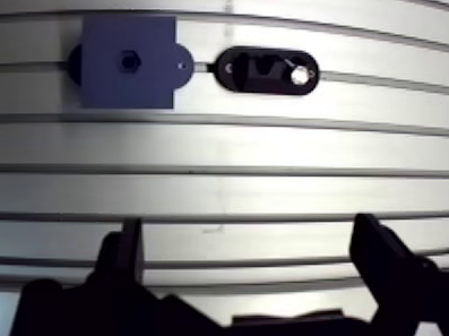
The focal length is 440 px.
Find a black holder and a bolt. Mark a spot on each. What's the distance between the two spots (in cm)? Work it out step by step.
Black holder: pixel (266, 71), depth ≈ 37.5 cm
Bolt: pixel (300, 72), depth ≈ 36.0 cm
Offset across the image ≈ 2.8 cm
Depth offset = 37.5 − 36.0 = 1.5 cm
Distance = √(offset across the image² + depth offset²) = √(2.8² + 1.5²) = 3.2 cm
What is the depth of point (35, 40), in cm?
38.9
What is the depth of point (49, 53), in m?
0.393
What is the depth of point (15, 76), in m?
0.396
